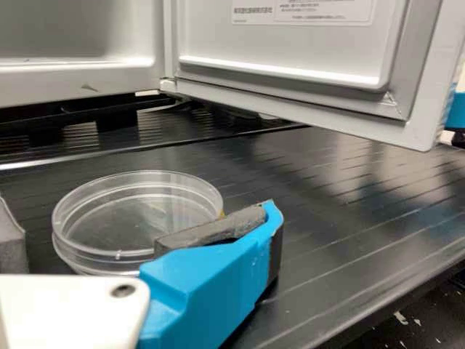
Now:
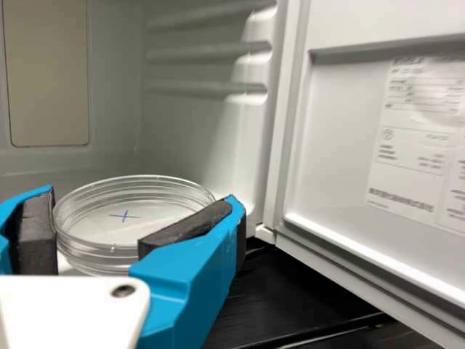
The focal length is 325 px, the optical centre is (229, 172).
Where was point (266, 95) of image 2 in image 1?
out of view
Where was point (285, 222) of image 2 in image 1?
[181, 65]
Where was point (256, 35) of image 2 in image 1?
out of view
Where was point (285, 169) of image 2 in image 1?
[176, 15]
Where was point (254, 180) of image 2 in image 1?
[152, 32]
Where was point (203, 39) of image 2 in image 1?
out of view
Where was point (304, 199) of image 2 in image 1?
[193, 39]
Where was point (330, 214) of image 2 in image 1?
[211, 44]
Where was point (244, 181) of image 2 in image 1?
[144, 35]
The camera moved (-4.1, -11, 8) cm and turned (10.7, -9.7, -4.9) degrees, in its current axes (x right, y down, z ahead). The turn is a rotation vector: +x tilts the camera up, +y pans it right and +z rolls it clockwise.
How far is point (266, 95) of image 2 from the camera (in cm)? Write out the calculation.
In image 1: out of view, so can't triangulate
Depth ≈ 34.9 cm
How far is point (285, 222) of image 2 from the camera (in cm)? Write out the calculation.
In image 1: (181, 65)
Lens distortion: small
Without the rotation = (181, 65) rotated by (-10.7, 9.7, 4.9) degrees = (244, 129)
Shift in y = 129 - 222 = -93 px
Pixels from centre = 129 - 172 = -43 px
Depth = (focal length × move down - pixels from centre × move ahead) / shift = (325 × (-11) - (-43) × 8) / (-93) = (-3575 - (-344)) / (-93) = -3231 / (-93) = 34.7 cm
